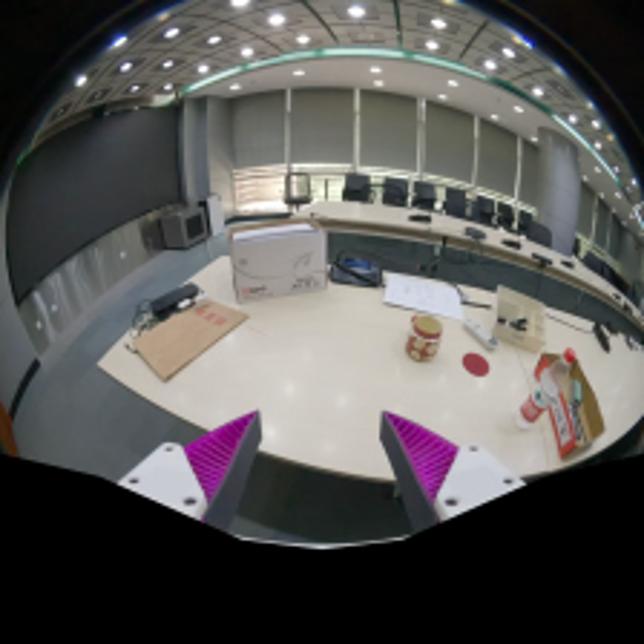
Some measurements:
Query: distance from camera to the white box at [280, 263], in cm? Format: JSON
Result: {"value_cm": 78.6}
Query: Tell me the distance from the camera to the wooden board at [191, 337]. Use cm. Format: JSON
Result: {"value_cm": 66.8}
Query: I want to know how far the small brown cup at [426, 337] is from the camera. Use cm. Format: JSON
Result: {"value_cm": 56.9}
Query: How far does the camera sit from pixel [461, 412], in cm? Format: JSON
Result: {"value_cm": 47.6}
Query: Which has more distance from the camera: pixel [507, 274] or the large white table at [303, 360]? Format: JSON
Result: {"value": "pixel [507, 274]"}
